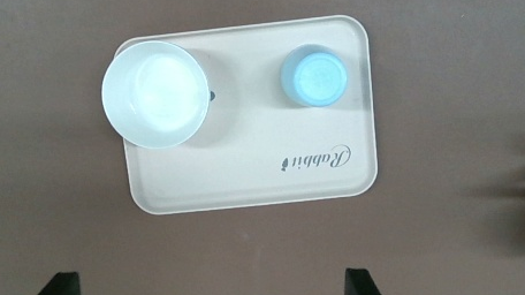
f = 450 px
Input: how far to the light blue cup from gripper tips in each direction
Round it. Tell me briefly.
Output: Estimate: 0.08 m right, 0.07 m up and 0.30 m forward.
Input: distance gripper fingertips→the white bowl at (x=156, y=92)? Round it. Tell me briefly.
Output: The white bowl at (x=156, y=92) is 0.39 m away.
